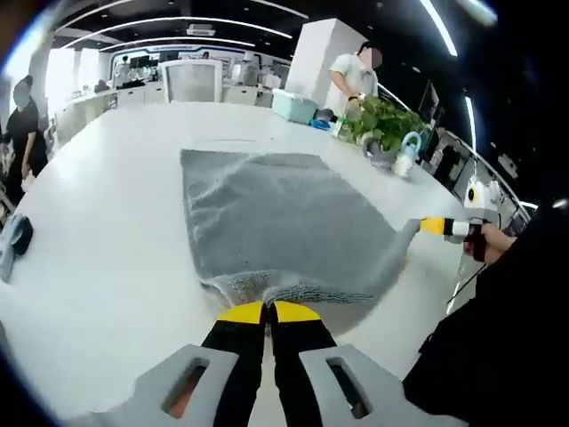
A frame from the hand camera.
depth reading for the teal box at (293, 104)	75.2 cm
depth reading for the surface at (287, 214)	26.3 cm
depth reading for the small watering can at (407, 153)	61.5 cm
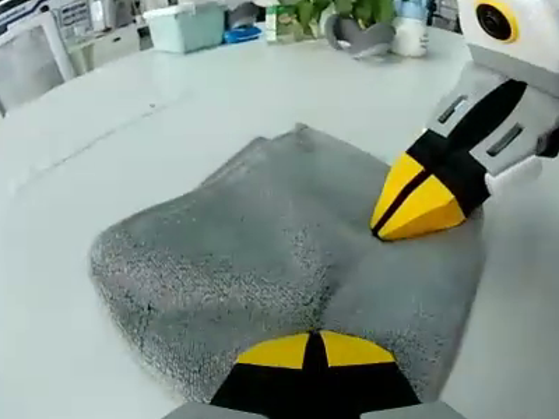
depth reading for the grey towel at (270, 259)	14.3 cm
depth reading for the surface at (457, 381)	10.7 cm
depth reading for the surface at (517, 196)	20.5 cm
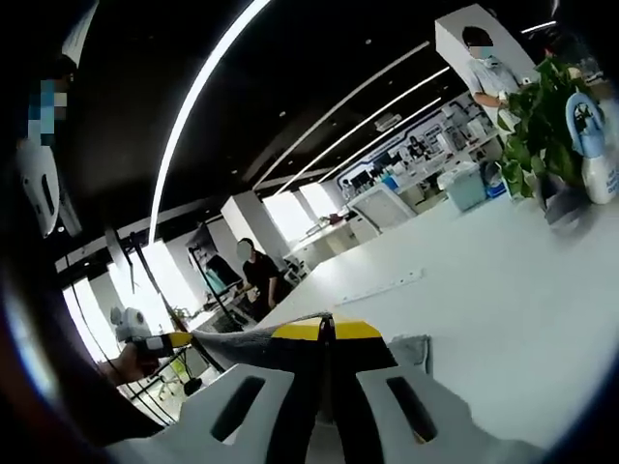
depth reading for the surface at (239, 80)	189.6 cm
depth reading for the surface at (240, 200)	456.9 cm
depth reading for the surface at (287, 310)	82.1 cm
